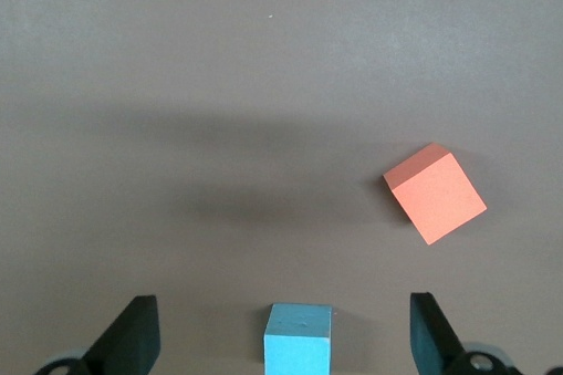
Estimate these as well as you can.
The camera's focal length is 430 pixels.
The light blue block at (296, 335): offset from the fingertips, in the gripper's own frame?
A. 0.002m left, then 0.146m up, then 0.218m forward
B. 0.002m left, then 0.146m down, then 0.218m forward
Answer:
B. 0.002m left, then 0.146m down, then 0.218m forward
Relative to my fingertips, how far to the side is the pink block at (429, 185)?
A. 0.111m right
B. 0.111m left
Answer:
A. 0.111m right
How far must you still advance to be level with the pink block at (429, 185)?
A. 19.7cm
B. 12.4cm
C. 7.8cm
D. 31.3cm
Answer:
A. 19.7cm
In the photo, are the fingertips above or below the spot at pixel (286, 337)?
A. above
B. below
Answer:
A. above
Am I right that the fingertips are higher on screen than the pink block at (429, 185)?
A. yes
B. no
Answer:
B. no
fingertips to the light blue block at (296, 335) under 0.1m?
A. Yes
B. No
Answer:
B. No
